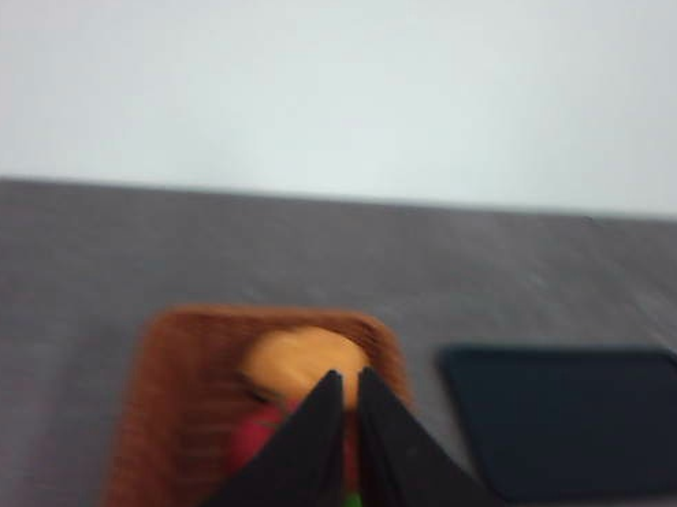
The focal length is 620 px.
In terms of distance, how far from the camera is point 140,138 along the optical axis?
2.334ft

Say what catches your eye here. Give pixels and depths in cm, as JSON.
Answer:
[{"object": "basket", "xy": [164, 424], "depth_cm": 44.7}]

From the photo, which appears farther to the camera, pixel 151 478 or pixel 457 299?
pixel 457 299

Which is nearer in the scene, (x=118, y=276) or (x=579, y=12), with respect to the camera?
(x=118, y=276)

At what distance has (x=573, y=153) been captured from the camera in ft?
2.68

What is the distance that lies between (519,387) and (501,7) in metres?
0.41

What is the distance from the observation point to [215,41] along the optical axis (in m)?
0.66

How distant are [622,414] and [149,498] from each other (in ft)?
1.35

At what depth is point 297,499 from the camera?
0.259 feet

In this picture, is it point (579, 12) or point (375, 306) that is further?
point (579, 12)

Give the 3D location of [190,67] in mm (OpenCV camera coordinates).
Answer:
(-159, -201, 670)

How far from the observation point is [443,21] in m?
0.68

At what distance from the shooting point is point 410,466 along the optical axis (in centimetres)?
8.5

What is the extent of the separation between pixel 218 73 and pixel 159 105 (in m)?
0.08

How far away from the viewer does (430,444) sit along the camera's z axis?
0.302 feet

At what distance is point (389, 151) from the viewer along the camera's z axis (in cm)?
77.2

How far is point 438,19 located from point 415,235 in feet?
0.82

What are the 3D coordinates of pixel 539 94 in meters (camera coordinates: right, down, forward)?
(0.247, -0.195, 0.755)
